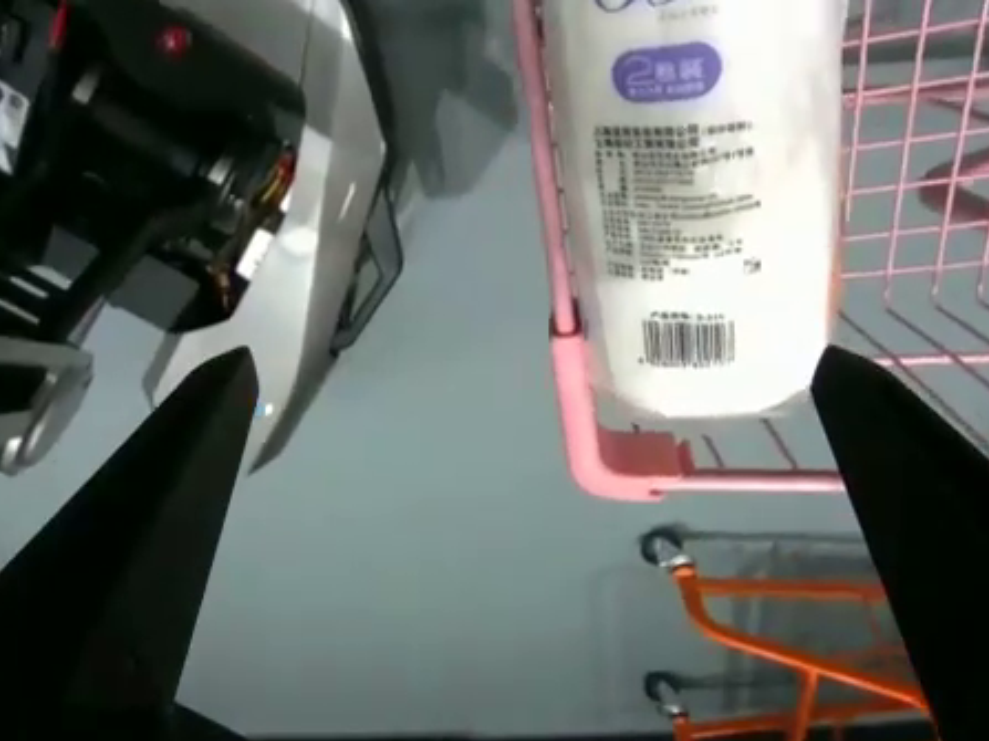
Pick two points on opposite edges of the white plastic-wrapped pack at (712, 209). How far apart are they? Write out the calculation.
Actual size ≈ 7.1 cm
Endpoints: (567, 209), (837, 209)
Apparent size = 837 − 567 = 270 px
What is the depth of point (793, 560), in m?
1.366
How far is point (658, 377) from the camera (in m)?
0.219
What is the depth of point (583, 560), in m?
1.344
